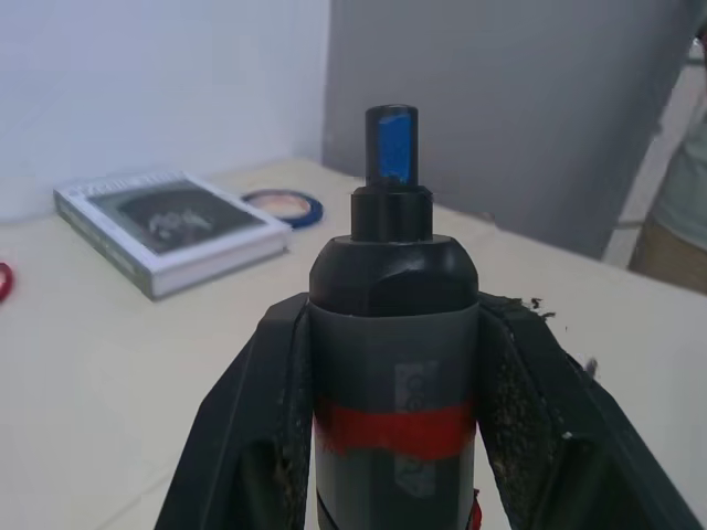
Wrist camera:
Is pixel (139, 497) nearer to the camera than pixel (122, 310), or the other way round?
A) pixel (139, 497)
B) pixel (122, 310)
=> A) pixel (139, 497)
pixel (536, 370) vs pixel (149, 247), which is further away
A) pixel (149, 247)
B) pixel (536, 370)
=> A) pixel (149, 247)
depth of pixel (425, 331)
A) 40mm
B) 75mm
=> B) 75mm
